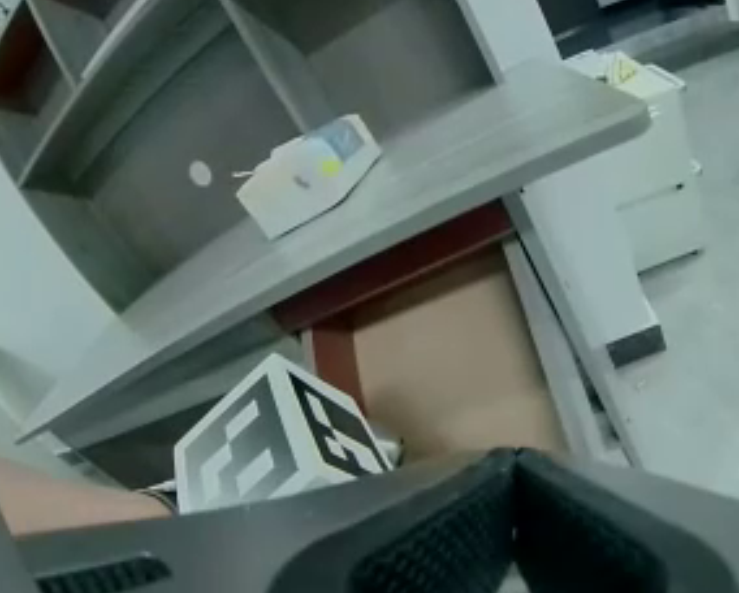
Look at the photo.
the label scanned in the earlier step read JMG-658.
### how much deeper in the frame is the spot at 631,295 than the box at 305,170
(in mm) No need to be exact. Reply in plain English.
The camera's distance to the spot at 631,295 is greater than its distance to the box at 305,170 by 391 millimetres.

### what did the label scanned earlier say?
it said JMG-658

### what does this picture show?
it's a tilted view of a grey desk with shelves and an open drawer, with dark gripper fingers along the bottom edge.

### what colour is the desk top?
the desk top is grey.

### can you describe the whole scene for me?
a grey desk with shelf compartments is seen at a slant, with a white item on top and a drawer pulled open below. a white cube with black and white marker patterns is in front of the drawer, near someone's arm at the lower left. there's a pale cabinet-like unit with a yellow warning sticker and a light floor off to the right.

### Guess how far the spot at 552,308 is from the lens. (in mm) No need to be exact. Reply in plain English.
The estimated depth of the spot at 552,308 from the camera is 255 millimetres.

